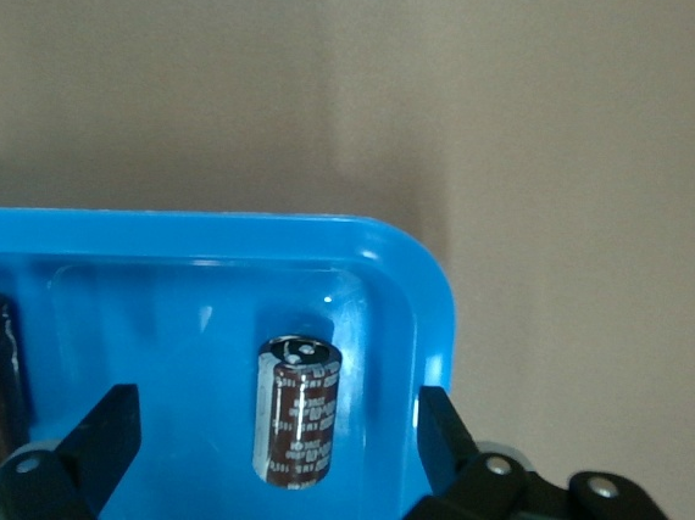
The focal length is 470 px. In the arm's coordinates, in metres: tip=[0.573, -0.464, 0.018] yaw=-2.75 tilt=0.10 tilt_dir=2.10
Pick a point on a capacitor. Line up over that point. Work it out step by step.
Capacitor: at (296, 411)
Where the gripper would land: (278, 411)
Error right in the picture ≈ 0.007 m
Error up in the picture ≈ 0.004 m
Picture right, in the arm's axes = (cos(yaw), sin(yaw)) = (cos(-2.75), sin(-2.75)) = (-0.924, -0.382)
Picture up, in the arm's axes = (-sin(yaw), cos(yaw)) = (0.382, -0.924)
Move = error right * picture right + error up * picture up = 0.007 * (-0.924, -0.382) + 0.004 * (0.382, -0.924) = (-0.005, -0.006) m
New position = tip + move = (0.573, -0.464) + (-0.005, -0.006) = (0.568, -0.470) m
Length of the move = sqrt((-0.005)^2 + (-0.006)^2) = 0.008 m
Lined up before moving (within 0.02 m)? 0.008 < 0.02, so yes
